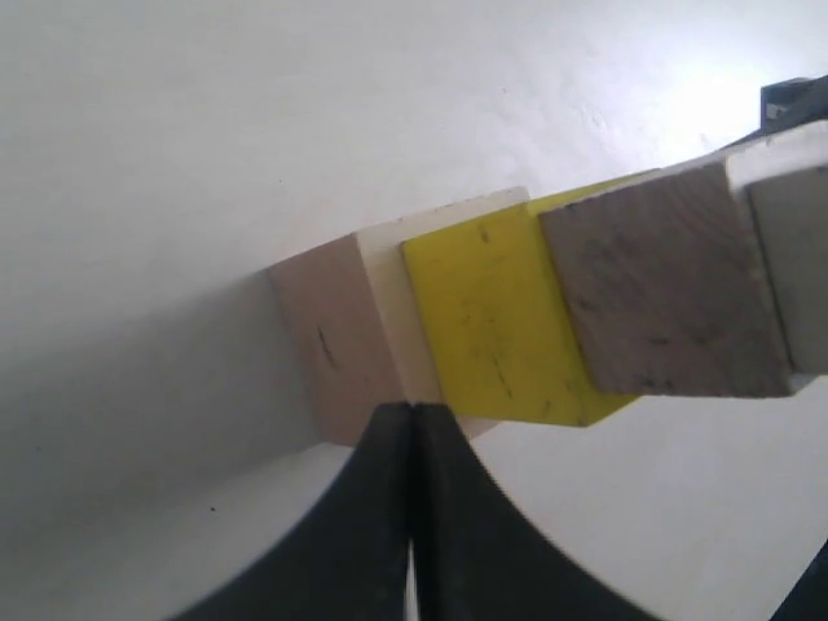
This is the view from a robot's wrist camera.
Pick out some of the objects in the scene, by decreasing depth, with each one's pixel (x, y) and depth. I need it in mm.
1. wooden block: [349, 304], 216 mm
2. yellow block: [501, 337], 179 mm
3. wooden block: [666, 285], 136 mm

